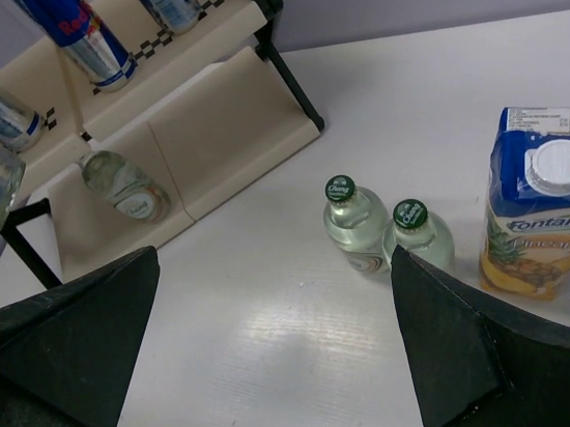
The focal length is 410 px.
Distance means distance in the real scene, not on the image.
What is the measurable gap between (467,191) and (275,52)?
322 millimetres

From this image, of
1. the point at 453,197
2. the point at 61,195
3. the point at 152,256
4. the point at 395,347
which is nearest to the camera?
the point at 152,256

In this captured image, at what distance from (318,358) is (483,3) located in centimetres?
53.9

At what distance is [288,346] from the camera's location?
1.603ft

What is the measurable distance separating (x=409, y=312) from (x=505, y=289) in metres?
0.330

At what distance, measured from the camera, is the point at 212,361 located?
1.695 feet

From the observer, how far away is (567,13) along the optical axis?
1.796ft

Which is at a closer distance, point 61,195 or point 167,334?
point 167,334

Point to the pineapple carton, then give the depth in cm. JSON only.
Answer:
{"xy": [543, 205], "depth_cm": 24.6}

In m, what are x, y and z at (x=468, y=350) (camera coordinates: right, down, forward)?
(0.039, 0.029, 0.086)

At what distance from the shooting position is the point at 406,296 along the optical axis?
13.0cm

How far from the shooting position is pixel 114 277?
115 millimetres

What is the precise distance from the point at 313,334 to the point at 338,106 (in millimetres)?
342

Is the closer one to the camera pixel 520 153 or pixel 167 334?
pixel 520 153

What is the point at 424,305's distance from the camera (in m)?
0.114

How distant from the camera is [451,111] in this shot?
54.7 cm

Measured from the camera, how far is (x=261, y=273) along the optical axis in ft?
1.791

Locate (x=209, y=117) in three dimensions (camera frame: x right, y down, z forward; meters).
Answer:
(-0.126, -0.161, 0.682)
